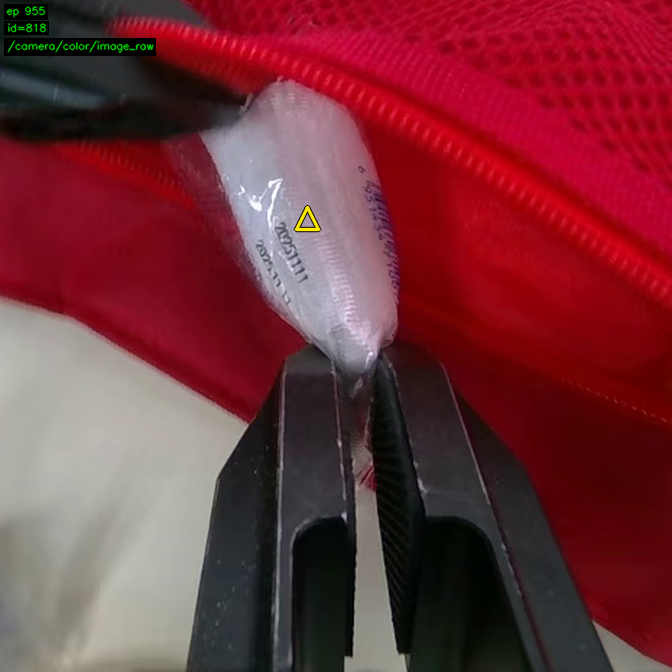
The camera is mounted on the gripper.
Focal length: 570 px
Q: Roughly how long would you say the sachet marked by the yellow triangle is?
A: 4.1 cm
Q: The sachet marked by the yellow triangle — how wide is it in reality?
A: 2.5 cm
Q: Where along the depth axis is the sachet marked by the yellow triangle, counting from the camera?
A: 8.2 cm
